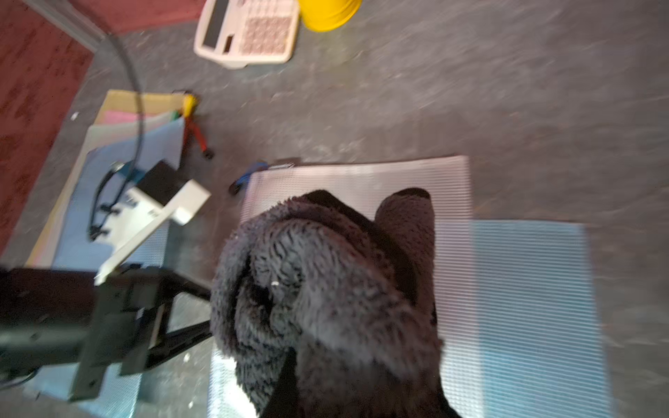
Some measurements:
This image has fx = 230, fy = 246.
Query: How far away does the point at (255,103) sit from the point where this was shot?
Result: 0.352 metres
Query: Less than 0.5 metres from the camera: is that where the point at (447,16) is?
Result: yes
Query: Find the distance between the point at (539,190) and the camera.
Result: 0.216 metres
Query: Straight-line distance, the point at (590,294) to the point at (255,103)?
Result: 0.417 metres
